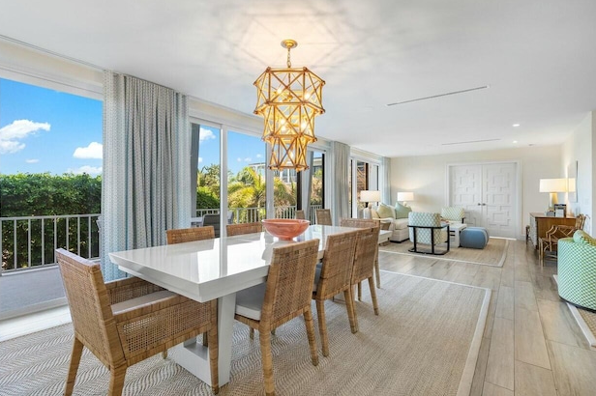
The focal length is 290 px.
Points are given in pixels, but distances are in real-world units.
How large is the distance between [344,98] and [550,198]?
6.48m

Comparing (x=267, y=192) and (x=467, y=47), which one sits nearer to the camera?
(x=467, y=47)

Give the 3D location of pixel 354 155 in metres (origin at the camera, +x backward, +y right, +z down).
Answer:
(-7.83, 1.52, -1.15)

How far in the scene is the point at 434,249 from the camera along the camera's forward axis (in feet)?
19.9

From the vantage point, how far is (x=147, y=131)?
318cm

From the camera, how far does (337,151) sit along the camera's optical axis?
666cm

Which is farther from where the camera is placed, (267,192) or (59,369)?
(267,192)

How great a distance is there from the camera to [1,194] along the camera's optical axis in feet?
9.80

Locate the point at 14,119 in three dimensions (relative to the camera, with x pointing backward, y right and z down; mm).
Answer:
(-3004, -2946, -820)

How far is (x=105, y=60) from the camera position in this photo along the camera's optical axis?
2.74 m

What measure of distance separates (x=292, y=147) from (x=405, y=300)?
84.1 inches

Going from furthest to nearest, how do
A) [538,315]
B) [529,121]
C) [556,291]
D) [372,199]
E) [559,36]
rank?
[372,199] → [529,121] → [556,291] → [538,315] → [559,36]

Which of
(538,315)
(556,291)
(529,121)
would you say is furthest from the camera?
(529,121)

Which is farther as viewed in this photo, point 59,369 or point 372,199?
point 372,199

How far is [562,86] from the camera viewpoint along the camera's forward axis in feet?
11.1

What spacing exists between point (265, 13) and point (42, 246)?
3.92 meters

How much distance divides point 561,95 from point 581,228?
2.19 m

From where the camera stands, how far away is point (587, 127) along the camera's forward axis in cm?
454

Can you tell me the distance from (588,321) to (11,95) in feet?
19.4

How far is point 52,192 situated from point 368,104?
415 centimetres

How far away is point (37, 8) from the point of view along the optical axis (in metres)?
1.98

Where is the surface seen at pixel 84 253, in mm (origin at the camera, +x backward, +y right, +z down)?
(-4036, -2991, 780)

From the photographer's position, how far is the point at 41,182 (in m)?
3.35
